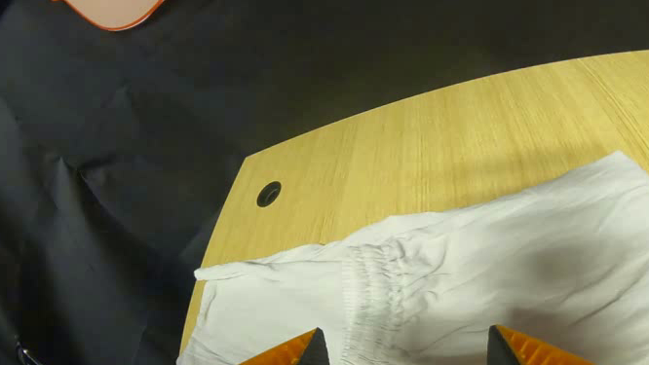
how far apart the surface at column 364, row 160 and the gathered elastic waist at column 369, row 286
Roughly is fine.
The 3D distance between the surface at column 364, row 160 and the gathered elastic waist at column 369, row 286 comes to 29 cm.
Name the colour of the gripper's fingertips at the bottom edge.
Orange and black
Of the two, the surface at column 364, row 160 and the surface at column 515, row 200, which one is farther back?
Ranking the surface at column 364, row 160 and the surface at column 515, row 200 by depth, the farther comes out as the surface at column 364, row 160.
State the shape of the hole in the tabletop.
Round
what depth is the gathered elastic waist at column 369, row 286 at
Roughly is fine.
Measured from the camera, the gathered elastic waist at column 369, row 286 is 25 cm away.
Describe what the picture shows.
A piece of white fabric with a gathered band lies on a light wooden table against a dark backdrop, with two gripper fingertips at the bottom edge.
